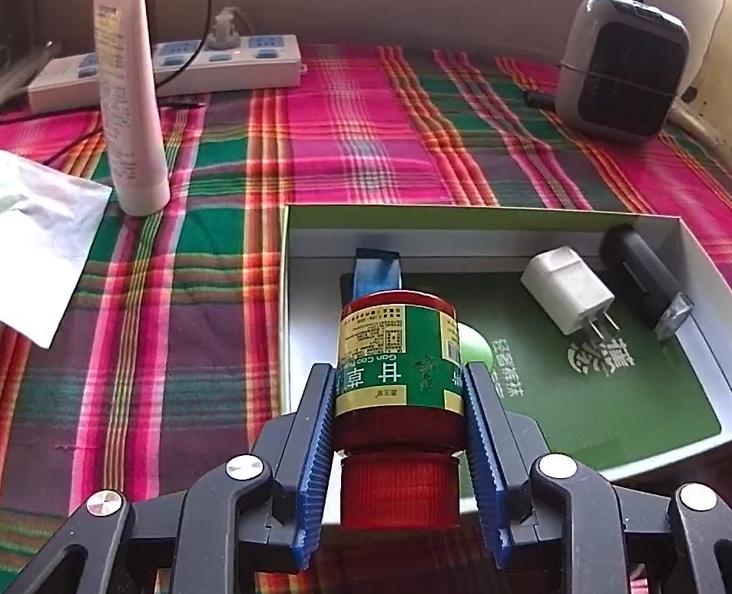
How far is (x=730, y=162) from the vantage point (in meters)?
0.438

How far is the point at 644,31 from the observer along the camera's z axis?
0.303 meters

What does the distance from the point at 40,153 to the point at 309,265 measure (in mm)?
245

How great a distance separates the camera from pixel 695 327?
9.32 inches

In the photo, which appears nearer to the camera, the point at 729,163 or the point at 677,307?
the point at 677,307

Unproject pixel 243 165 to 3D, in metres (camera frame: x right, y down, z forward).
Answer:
(-0.079, -0.083, 0.287)

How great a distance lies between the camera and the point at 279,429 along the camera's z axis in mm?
95

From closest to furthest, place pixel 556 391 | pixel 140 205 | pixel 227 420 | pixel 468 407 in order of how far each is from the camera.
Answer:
1. pixel 468 407
2. pixel 227 420
3. pixel 556 391
4. pixel 140 205

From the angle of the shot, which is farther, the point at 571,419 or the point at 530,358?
the point at 530,358

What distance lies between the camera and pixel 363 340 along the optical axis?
0.110 meters

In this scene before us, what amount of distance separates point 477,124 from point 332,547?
1.089 ft

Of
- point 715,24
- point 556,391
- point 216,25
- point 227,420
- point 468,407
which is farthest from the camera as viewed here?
point 715,24

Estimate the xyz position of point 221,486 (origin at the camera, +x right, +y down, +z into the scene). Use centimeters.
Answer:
(-2.6, 3.4, 7.6)

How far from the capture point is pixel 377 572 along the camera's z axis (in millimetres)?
149

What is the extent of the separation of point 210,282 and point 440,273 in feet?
0.386

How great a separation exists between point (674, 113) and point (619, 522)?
1.848 feet

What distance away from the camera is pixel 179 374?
19.4cm

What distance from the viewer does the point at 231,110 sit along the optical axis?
1.118 feet

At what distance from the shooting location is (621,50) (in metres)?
0.320

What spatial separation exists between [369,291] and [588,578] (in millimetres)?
166

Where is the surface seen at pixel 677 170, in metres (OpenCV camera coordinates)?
(0.301, -0.117, 0.374)

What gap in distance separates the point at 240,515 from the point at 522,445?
54 millimetres

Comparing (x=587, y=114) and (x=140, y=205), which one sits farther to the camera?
(x=587, y=114)
